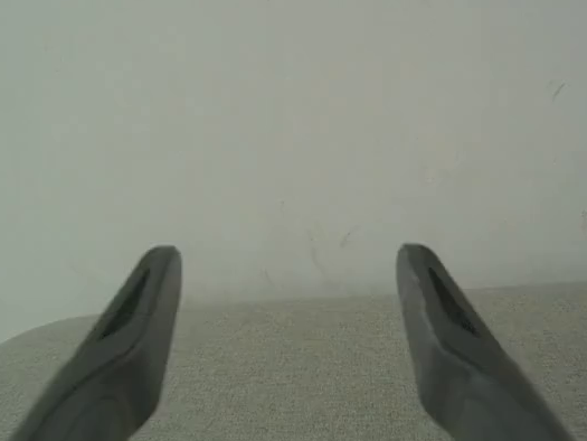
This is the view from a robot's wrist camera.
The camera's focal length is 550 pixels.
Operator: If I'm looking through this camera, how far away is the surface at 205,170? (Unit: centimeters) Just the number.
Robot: 54.6
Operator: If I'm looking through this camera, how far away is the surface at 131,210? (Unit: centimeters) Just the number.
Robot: 58.0
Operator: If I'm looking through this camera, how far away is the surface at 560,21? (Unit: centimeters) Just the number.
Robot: 43.6
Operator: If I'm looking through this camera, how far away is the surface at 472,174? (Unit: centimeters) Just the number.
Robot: 51.2
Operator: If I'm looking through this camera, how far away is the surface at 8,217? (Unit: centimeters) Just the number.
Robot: 60.3
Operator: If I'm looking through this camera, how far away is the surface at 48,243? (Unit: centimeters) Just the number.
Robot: 61.3
